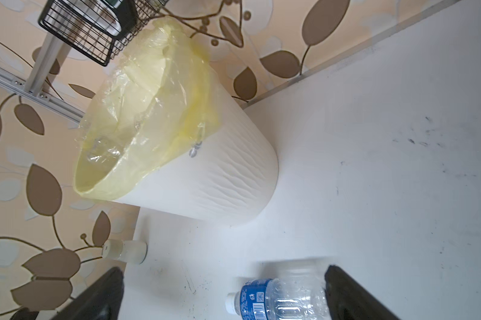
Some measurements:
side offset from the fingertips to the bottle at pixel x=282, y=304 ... Right by 87 mm.
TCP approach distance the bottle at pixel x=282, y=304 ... 115 mm.
